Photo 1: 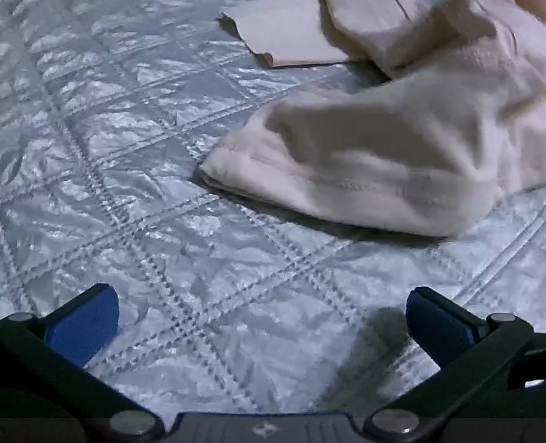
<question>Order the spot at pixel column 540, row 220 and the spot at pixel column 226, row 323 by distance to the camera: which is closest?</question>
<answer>The spot at pixel column 226, row 323</answer>
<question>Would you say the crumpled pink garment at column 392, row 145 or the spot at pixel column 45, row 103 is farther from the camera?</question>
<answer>The spot at pixel column 45, row 103</answer>
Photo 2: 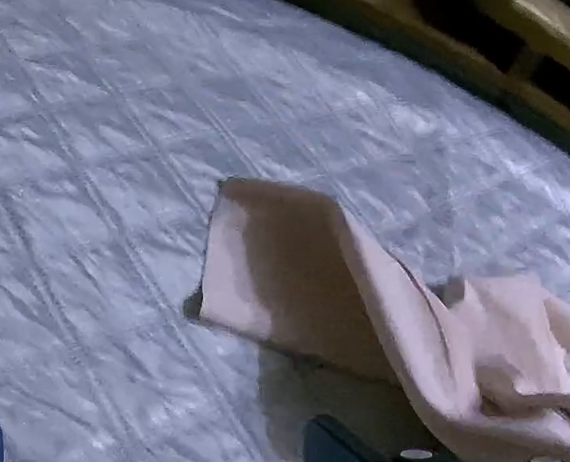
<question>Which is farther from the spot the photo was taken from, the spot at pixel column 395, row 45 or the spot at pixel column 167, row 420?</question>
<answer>The spot at pixel column 395, row 45</answer>
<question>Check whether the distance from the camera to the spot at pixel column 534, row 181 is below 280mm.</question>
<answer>No</answer>
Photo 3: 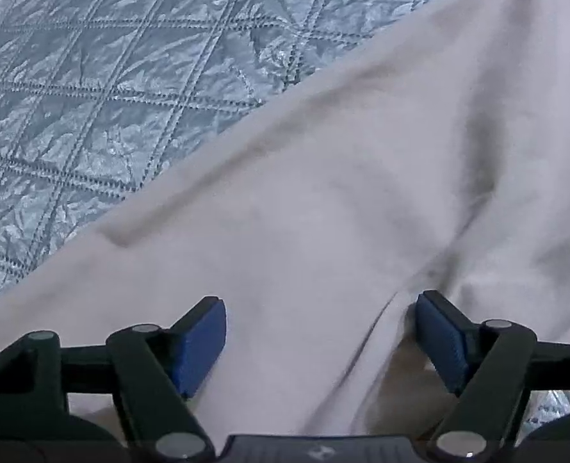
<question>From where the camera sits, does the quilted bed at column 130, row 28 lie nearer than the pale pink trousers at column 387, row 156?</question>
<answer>No</answer>
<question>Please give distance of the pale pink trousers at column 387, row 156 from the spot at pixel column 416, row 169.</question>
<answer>12mm</answer>
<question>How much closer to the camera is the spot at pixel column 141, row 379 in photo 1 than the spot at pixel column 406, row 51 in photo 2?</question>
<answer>843mm</answer>
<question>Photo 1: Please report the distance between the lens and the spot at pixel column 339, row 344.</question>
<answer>151mm</answer>
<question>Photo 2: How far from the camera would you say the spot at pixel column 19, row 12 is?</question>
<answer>378mm</answer>
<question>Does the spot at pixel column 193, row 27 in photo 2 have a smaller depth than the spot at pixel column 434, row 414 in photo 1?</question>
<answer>No</answer>
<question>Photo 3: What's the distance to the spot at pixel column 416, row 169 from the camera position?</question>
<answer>168mm</answer>
